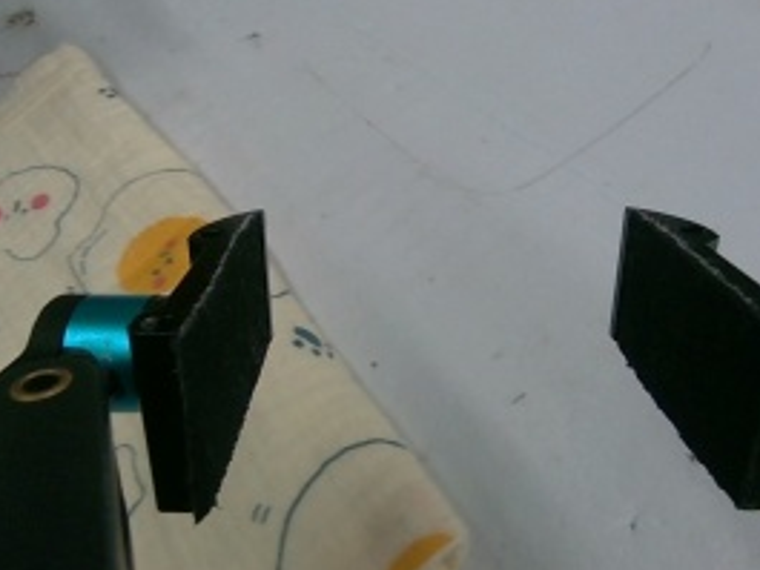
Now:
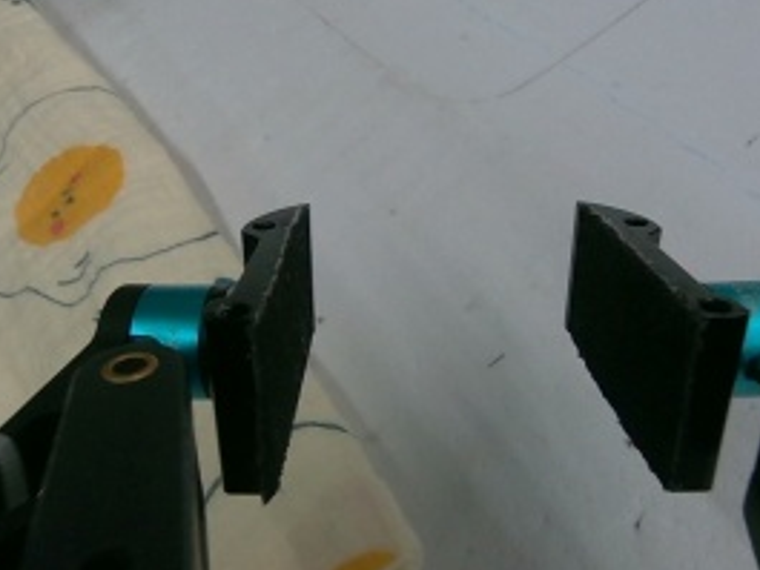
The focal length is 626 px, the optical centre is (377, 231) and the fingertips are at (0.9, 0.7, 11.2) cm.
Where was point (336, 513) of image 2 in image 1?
[405, 506]
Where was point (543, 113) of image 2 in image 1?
[551, 203]
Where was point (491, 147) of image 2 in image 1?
[510, 229]
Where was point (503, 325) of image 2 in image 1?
[524, 370]
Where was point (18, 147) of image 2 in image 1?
[117, 216]
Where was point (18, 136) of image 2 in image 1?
[117, 207]
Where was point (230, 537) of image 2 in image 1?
[315, 529]
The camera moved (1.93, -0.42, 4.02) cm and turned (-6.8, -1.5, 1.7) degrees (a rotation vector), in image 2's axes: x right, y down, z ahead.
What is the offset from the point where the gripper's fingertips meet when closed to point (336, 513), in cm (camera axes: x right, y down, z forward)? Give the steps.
Same point in image 1: (405, 506)
Lens distortion: small
Without the rotation = (405, 506) rotated by (6.8, 1.5, -1.7) degrees = (427, 421)
Disparity in y = 421 - 513 = -92 px
Pixels from centre = 421 - 231 = 190 px
Depth = (focal length × move down - pixels from centre × move ahead) / disparity = (626 × (-0.42) - 190 × 4.02) / (-92) = (-262.92 - 763.8) / (-92) = -1026.72 / (-92) = 11.2 cm
Right of the camera = (x - centre x) × depth / focal length = (336 - 377) × 11.2 / 626 = -0.7 cm
Down from the camera = (y - centre y) × depth / focal length = (513 - 231) × 11.2 / 626 = 5.0 cm
From the fingertips = (right, down, depth) - fingertips = (-0.7, 5.0, 11.2) - (0.9, 0.7, 11.2) = (-1.6, 4.3, 0.0) cm
Between the fingers? no
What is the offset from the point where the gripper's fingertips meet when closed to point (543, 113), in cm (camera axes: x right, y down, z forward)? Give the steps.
Same point in image 1: (551, 203)
Lens distortion: small
Without the rotation = (551, 203) rotated by (6.8, 1.5, -1.7) degrees = (569, 122)
Disparity in x = 569 - 543 = 26 px
Pixels from centre = 569 - 377 = 192 px
Depth = (focal length × move right - pixels from centre × move ahead) / disparity = (626 × 1.93 - 192 × 4.02) / 26 = (1208.18 - 771.84) / 26 = 436.34 / 26 = 16.8 cm
Right of the camera = (x - centre x) × depth / focal length = (543 - 377) × 16.8 / 626 = 4.5 cm
Down from the camera = (y - centre y) × depth / focal length = (113 - 231) × 16.8 / 626 = -3.2 cm
From the fingertips = (right, down, depth) - fingertips = (4.5, -3.2, 16.8) - (0.9, 0.7, 11.2) = (3.6, -3.9, 5.6) cm
Between the fingers? no
